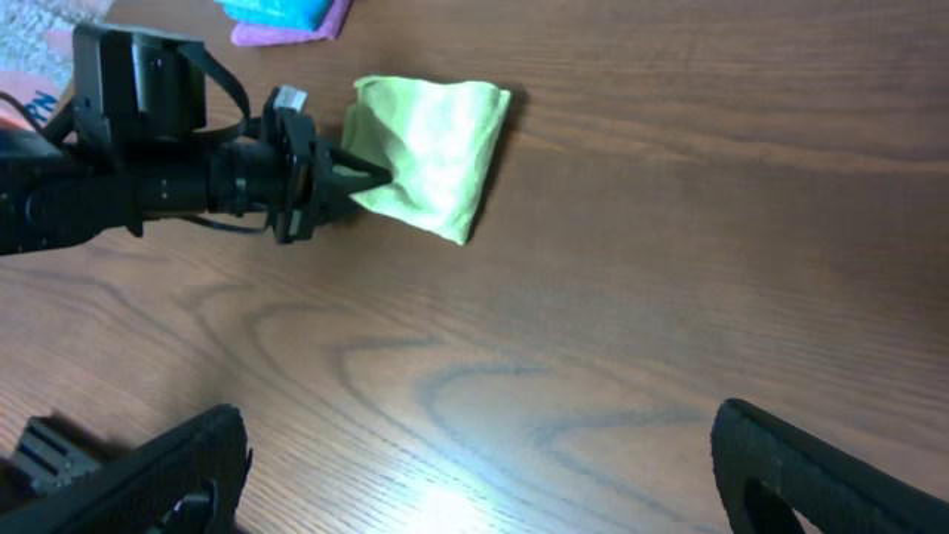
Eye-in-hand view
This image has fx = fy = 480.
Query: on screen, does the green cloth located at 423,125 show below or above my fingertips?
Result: above
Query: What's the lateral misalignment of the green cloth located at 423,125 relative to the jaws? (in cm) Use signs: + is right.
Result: -4.3
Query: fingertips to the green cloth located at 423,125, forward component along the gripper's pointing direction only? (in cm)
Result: 35.9
